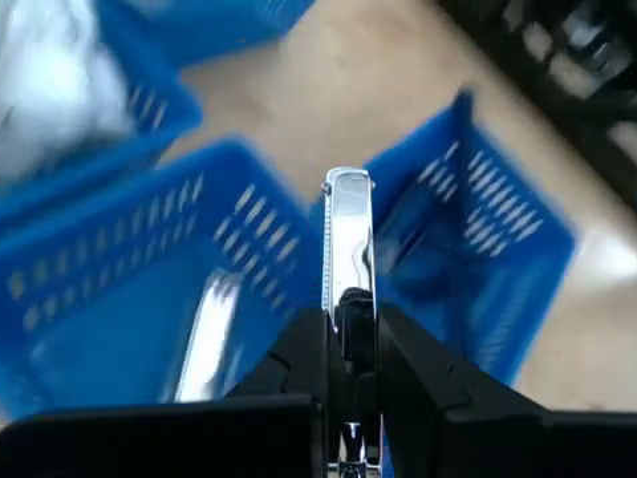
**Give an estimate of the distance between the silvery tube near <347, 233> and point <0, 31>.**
Straight line: 11.3 centimeters.

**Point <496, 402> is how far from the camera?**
6.1 centimeters.

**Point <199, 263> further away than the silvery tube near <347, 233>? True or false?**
true

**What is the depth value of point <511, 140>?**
The depth is 39.6 centimeters.

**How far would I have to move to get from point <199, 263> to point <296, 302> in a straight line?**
4.8 centimeters or so.

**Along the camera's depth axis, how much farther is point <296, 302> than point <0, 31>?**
Estimated 7.2 centimeters.

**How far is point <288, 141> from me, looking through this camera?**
Close to 26.3 centimeters.

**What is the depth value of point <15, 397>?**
I'd estimate 10.3 centimeters.

